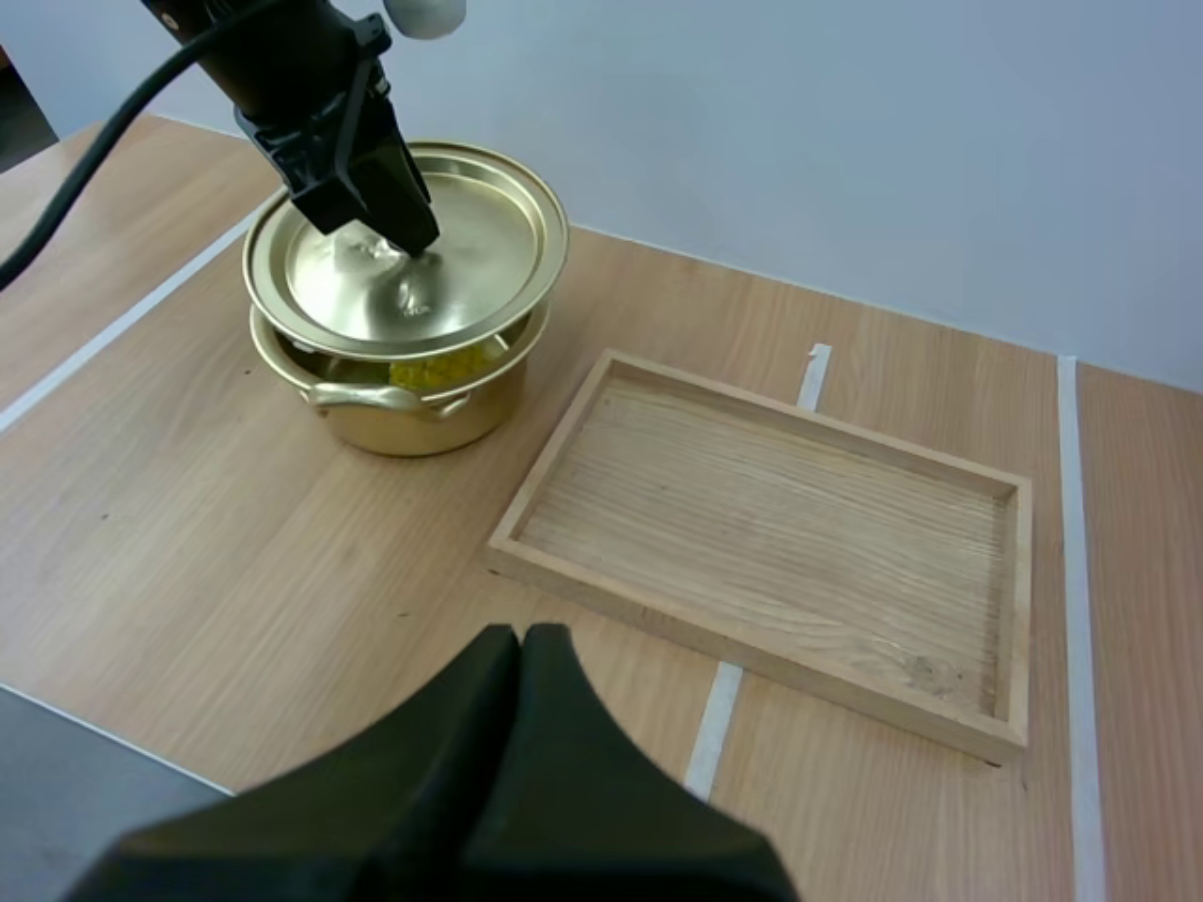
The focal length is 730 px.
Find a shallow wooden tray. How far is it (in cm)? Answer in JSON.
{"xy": [846, 562], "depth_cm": 38.5}
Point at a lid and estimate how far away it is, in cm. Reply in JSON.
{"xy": [348, 295], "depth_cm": 36.5}
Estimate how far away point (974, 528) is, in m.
0.40
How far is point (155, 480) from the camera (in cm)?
40.8
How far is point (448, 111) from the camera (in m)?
0.55
